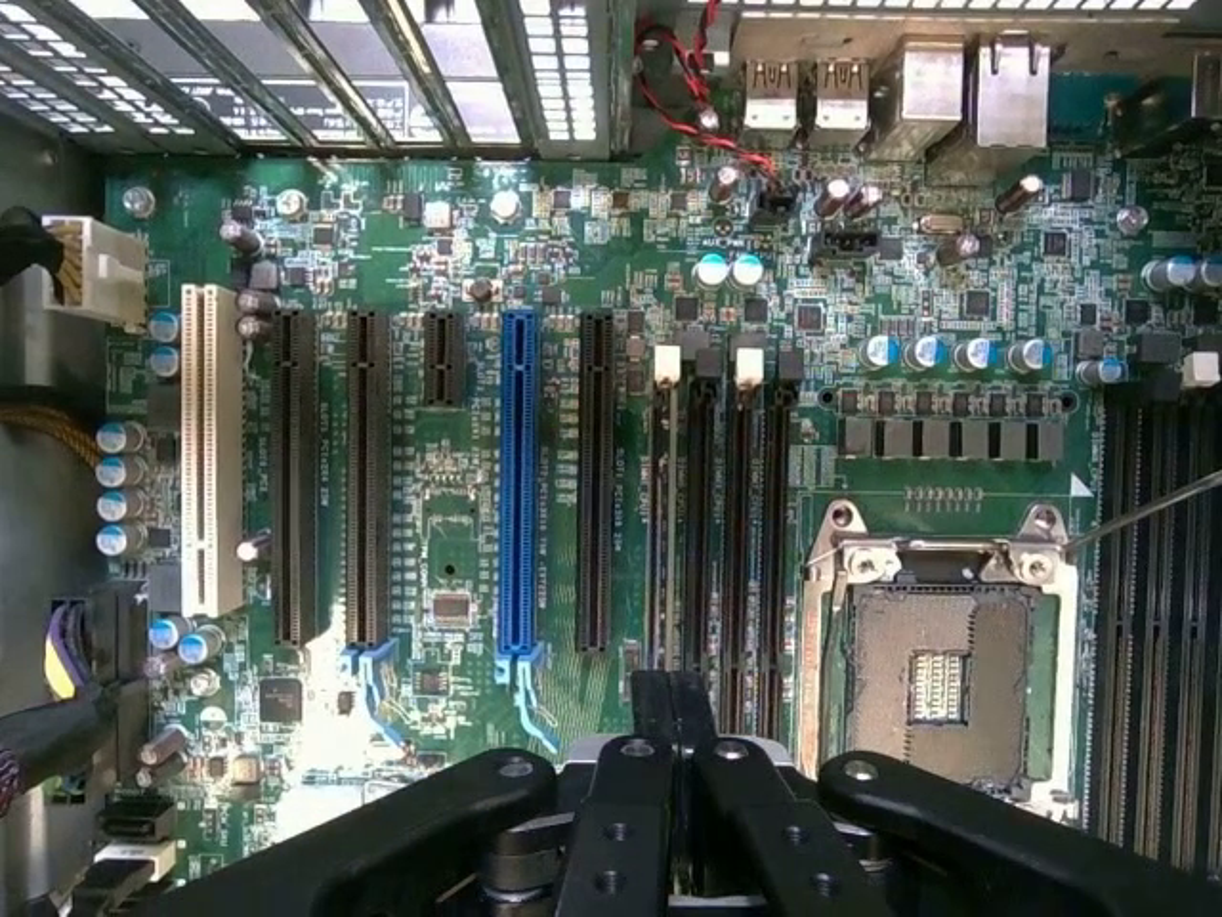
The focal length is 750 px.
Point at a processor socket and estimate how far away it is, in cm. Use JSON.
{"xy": [936, 667], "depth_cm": 20.6}
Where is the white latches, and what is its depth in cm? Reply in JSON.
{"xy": [667, 363], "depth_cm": 18.8}
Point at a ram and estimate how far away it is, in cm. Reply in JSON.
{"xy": [665, 535], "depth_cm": 20.6}
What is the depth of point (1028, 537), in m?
0.206
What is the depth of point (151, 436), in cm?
20.5
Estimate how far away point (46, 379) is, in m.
0.193
